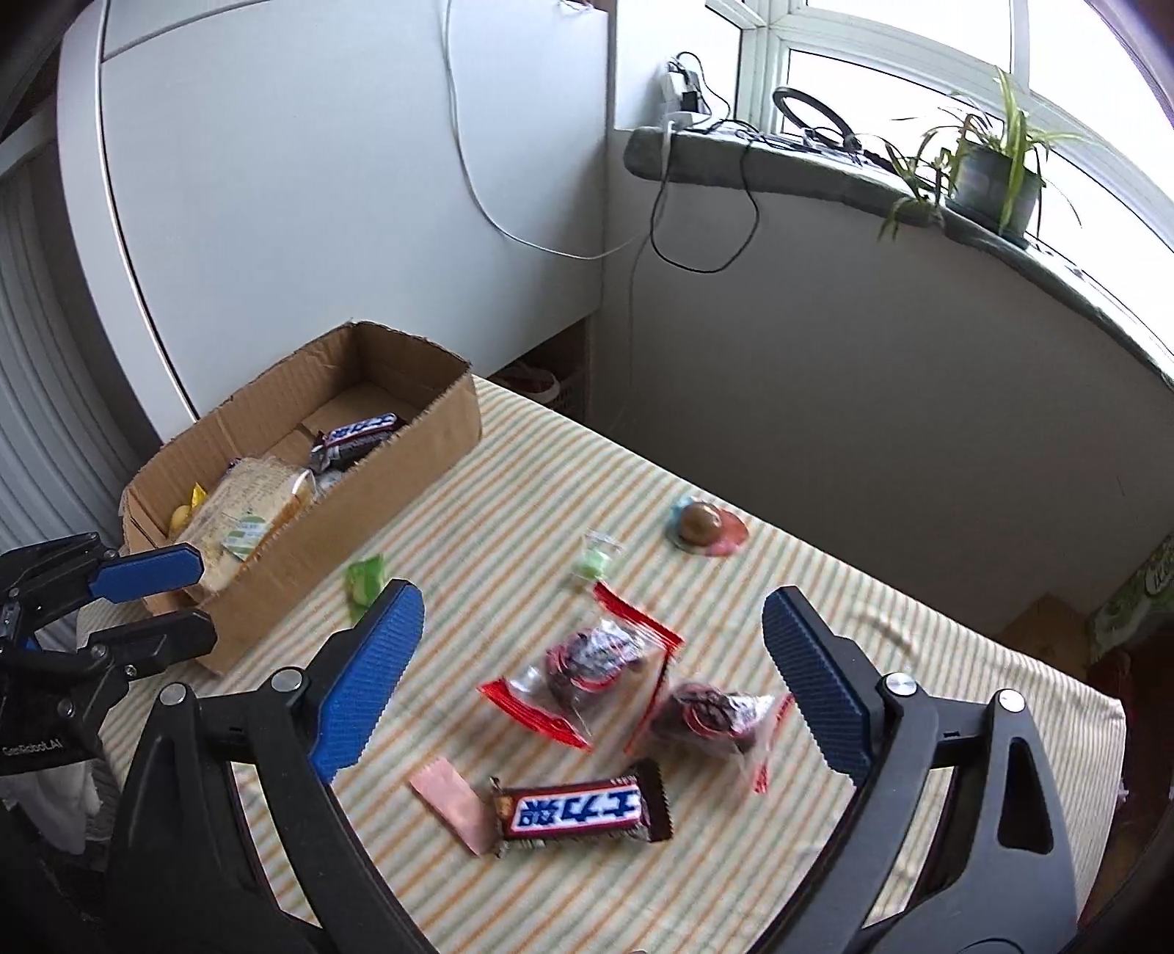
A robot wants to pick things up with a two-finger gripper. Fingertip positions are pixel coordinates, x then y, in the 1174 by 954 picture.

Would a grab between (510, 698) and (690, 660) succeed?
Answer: No

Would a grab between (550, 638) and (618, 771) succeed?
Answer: Yes

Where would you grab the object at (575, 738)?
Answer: [[630, 760], [692, 674]]

